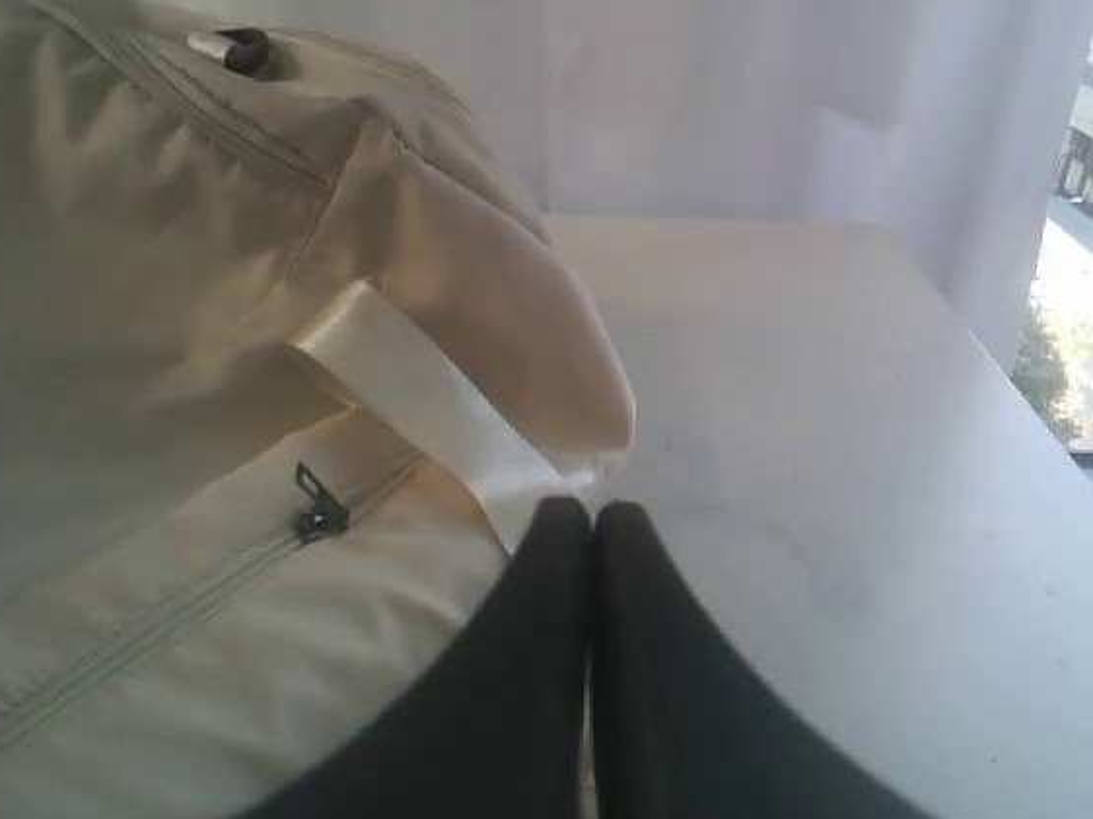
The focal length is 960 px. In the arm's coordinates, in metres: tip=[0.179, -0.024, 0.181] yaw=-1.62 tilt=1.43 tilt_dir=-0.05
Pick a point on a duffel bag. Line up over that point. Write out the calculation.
Duffel bag: at (189, 281)
Going straight down, the gripper lands: below the picture
Gap right in the picture ≈ -0.154 m
Gap up in the picture ≈ 0.247 m
Picture right, in the arm's axes = (cos(yaw), sin(yaw)) = (cos(-1.62), sin(-1.62)) = (-0.049, -0.999)
Picture up, in the arm's axes = (-sin(yaw), cos(yaw)) = (0.999, -0.049)
Move = gap right · picture right + gap up · picture up = -0.154 · (-0.049, -0.999) + 0.247 · (0.999, -0.049) = (0.254, 0.142) m
Goal = tip + move = (0.179, -0.024) + (0.254, 0.142) = (0.433, 0.118) m
Distance to move = √(0.254² + 0.142²) = 0.291 m
Already lined up (within 0.02 m)? 0.291 ≥ 0.02, so no
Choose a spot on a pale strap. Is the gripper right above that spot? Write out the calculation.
Pale strap: at (430, 401)
Going straight down, the gripper lands: below the picture
Gap right in the picture ≈ -0.055 m
Gap up in the picture ≈ 0.191 m
Picture right, in the arm's axes = (cos(yaw), sin(yaw)) = (cos(-1.62), sin(-1.62)) = (-0.049, -0.999)
Picture up, in the arm's axes = (-sin(yaw), cos(yaw)) = (0.999, -0.049)
Move = gap right · picture right + gap up · picture up = -0.055 · (-0.049, -0.999) + 0.191 · (0.999, -0.049) = (0.194, 0.046) m
Goal = tip + move = (0.179, -0.024) + (0.194, 0.046) = (0.373, 0.022) m
Distance to move = √(0.194² + 0.046²) = 0.199 m
Lined up (within 0.02 m)? 0.199 ≥ 0.02, so no
